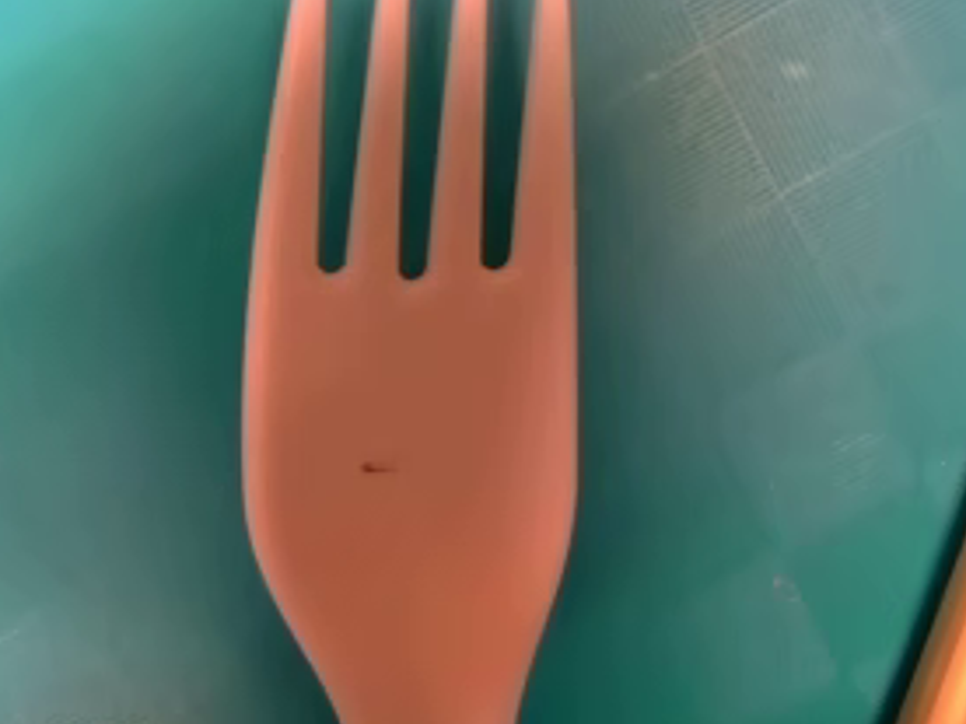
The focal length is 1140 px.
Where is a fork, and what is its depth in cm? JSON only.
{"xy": [411, 372], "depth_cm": 8.5}
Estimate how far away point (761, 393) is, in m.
0.09
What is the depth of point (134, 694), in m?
0.10
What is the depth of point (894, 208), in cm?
8.7
